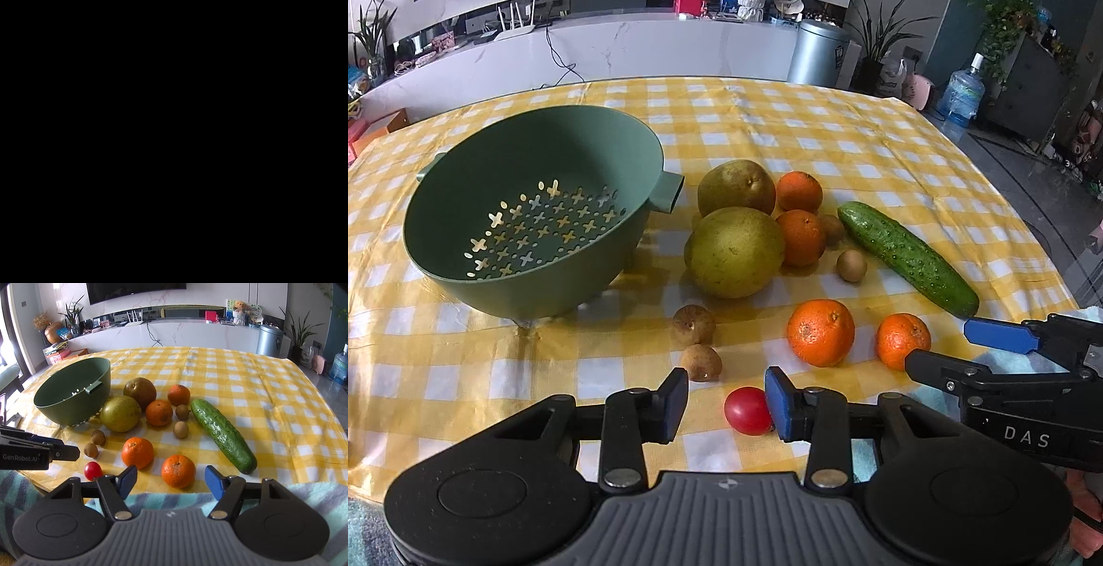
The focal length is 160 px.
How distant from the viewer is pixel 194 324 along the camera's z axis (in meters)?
1.412

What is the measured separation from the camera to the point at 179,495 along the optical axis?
0.527ft

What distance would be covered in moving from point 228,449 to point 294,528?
0.583ft

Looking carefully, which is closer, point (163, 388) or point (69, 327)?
point (163, 388)

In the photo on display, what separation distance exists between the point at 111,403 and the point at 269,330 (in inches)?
61.90

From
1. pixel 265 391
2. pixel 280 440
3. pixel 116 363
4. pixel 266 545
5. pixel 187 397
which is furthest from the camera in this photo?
pixel 116 363

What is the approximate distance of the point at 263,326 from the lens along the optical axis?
115.2 cm

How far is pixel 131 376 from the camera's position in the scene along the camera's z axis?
42.9 centimetres

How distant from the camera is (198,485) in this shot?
208 mm

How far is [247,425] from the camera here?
0.274m

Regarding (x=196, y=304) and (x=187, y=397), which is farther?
(x=196, y=304)

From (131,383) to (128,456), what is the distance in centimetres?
13.2

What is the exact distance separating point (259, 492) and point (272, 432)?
226 mm

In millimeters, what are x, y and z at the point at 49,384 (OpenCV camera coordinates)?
(-312, -116, 318)

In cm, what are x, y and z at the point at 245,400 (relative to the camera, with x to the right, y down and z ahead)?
(16.0, -6.3, 32.3)

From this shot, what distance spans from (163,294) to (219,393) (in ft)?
5.887

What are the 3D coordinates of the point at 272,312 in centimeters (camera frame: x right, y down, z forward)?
(117.3, -136.7, 124.9)

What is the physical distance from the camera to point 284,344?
1266 mm

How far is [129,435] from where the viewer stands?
277 millimetres

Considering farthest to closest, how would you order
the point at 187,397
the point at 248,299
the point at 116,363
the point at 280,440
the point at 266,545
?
the point at 248,299 > the point at 116,363 > the point at 187,397 > the point at 280,440 > the point at 266,545

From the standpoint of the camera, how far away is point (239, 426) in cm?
27.5

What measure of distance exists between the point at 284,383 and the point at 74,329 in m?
2.435

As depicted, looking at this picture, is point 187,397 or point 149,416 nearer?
point 149,416
